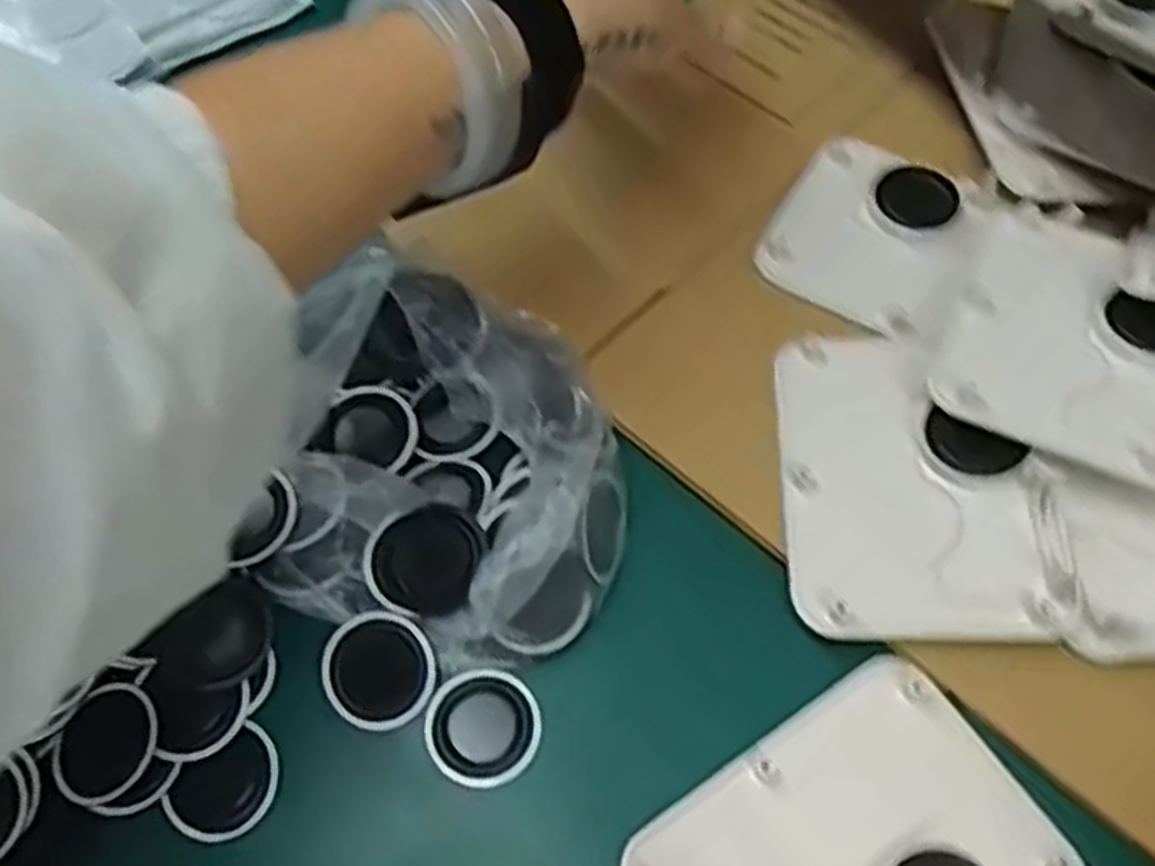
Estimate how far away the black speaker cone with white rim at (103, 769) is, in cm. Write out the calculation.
Opposite edges: (104, 685), (104, 804)
Actual size ≈ 4.0 cm
Apparent size = 804 - 685 = 119 px
Focal length ≈ 1000 px
Distance = focal length · actual size / apparent size = 1000 · 4.0 / 119 = 33.6 cm
